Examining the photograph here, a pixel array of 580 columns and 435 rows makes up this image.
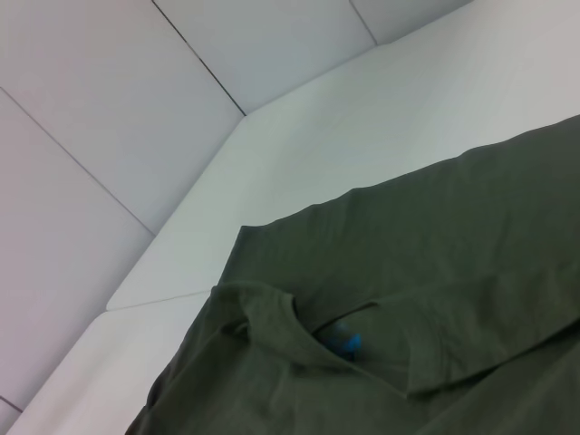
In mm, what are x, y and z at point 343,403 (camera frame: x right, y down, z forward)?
(37, 145, 434)

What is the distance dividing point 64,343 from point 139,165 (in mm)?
364

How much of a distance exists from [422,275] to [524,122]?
8.21 inches

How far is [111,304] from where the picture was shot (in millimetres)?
968

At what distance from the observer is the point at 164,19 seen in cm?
116.4

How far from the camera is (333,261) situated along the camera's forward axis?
60.0 cm

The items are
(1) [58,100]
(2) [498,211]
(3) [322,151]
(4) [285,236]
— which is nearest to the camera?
(2) [498,211]

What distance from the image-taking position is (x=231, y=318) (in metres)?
0.620

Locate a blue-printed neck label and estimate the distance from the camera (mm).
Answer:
[345,343], 481 mm

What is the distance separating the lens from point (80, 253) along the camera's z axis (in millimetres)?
1004

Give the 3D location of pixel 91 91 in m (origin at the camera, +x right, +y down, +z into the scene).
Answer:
(-0.385, -0.241, 1.045)

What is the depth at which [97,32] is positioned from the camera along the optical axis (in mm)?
1061

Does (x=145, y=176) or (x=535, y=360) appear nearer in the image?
(x=535, y=360)

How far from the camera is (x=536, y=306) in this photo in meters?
0.382

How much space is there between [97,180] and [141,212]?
10.6 cm

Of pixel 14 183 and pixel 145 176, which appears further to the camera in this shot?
pixel 145 176

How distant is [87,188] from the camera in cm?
103.1

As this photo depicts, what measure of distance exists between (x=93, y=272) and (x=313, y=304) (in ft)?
1.958
